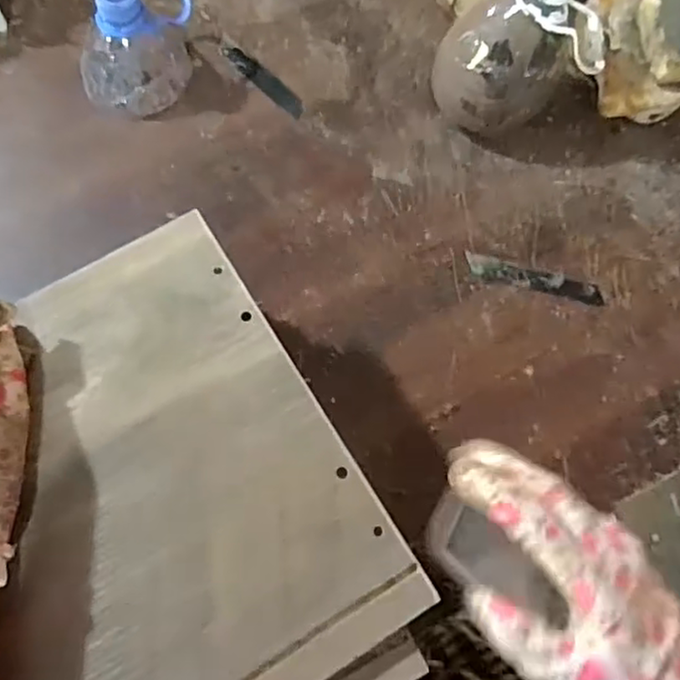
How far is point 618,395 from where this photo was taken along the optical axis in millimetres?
485

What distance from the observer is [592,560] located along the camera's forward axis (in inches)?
13.16

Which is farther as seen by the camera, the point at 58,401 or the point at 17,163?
the point at 17,163

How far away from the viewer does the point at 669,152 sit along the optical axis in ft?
1.791

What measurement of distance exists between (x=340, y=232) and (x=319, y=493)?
230 mm

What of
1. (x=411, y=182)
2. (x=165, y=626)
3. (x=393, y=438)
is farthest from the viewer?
(x=411, y=182)

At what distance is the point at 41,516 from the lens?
326 millimetres

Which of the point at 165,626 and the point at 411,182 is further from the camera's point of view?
the point at 411,182

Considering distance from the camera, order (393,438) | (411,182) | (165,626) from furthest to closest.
1. (411,182)
2. (393,438)
3. (165,626)

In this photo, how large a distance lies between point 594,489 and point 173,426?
0.287 m

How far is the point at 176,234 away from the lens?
372 mm

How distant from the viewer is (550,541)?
33.2cm

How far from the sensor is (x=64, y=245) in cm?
48.6

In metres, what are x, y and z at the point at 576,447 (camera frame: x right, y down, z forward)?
(0.157, 0.071, 0.471)

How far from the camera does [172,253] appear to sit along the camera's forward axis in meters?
0.368

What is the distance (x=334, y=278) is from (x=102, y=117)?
23.1 centimetres

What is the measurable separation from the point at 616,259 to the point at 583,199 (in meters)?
0.052

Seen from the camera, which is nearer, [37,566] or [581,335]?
[37,566]

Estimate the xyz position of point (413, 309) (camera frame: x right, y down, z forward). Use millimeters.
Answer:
(52, -23, 493)

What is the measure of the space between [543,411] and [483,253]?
0.122m

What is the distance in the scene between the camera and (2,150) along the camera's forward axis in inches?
19.87

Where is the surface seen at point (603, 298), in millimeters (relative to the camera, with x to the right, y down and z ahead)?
(190, -32, 506)

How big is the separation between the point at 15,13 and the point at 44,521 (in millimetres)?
441
